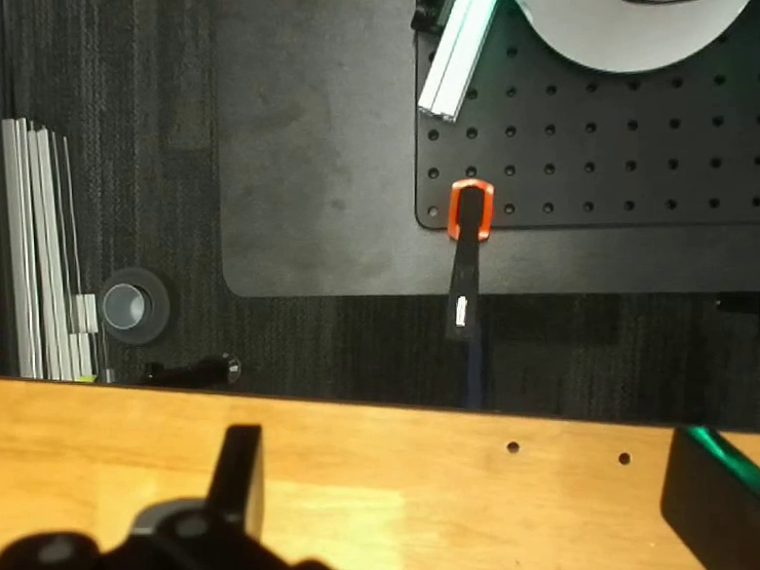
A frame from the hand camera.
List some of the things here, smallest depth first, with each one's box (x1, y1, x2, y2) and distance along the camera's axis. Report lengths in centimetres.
- black and orange clamp: [446, 179, 494, 342], 51.1 cm
- gray tape roll: [98, 267, 172, 345], 141.1 cm

